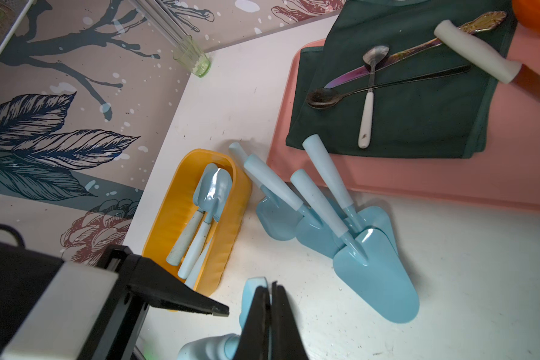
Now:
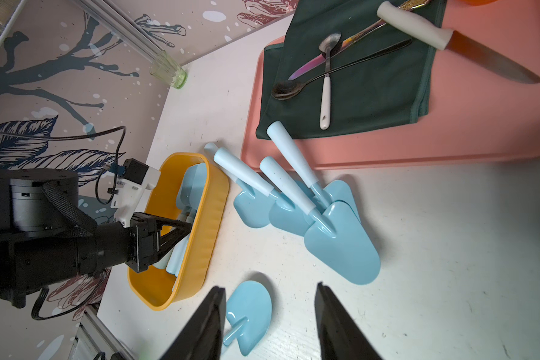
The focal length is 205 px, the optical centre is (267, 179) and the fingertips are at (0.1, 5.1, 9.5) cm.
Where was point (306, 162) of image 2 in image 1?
[342, 182]
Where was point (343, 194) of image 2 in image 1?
[379, 222]
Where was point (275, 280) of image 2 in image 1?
[296, 297]
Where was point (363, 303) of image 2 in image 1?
[392, 338]
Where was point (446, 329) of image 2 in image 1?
out of view
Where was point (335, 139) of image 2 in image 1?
[375, 161]
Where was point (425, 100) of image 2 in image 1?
[482, 135]
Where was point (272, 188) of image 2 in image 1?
[301, 202]
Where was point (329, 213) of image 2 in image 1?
[363, 240]
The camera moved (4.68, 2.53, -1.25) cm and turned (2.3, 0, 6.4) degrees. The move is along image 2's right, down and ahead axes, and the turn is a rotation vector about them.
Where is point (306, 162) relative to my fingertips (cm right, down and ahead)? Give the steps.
Match in image 1: (342, 182)
Lens distortion: small
Without the rotation = (342, 182) rotated by (-2.3, 0, -6.4) degrees = (342, 182)
Parallax in x = 342 - 306 = 36 px
Pixels from centre = 342 - 267 = 75 px
Depth = (focal length * move right - pixels from centre * move ahead) / parallax = (205 * 4.68 - 75 * (-1.25)) / 36 = (959.4 - (-93.75)) / 36 = 1053.15 / 36 = 29.3 cm
Right of the camera ~ 5.6 cm
Down from the camera ~ -2.2 cm
From the fingertips = (right, down, depth) - fingertips = (5.6, -2.2, 29.3) - (0.1, 5.1, 9.5) = (5.5, -7.3, 19.8) cm
If I closed now, would that point be between the fingertips? no
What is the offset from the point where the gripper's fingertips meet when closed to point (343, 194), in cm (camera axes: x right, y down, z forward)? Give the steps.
Match in image 1: (379, 222)
Lens distortion: small
Without the rotation = (379, 222) rotated by (-2.3, 0, -6.4) degrees = (384, 218)
Parallax in x = 384 - 343 = 41 px
Pixels from centre = 384 - 267 = 117 px
Depth = (focal length * move right - pixels from centre * move ahead) / parallax = (205 * 4.68 - 117 * (-1.25)) / 41 = (959.4 - (-146.25)) / 41 = 1105.65 / 41 = 27.0 cm
Right of the camera = (x - centre x) * depth / focal length = (343 - 267) * 27.0 / 205 = 10.0 cm
Down from the camera = (y - centre y) * depth / focal length = (194 - 179) * 27.0 / 205 = 2.0 cm
From the fingertips = (right, down, depth) - fingertips = (10.0, 2.0, 27.0) - (0.1, 5.1, 9.5) = (9.9, -3.1, 17.5) cm
If I closed now, would that point be between the fingertips? no
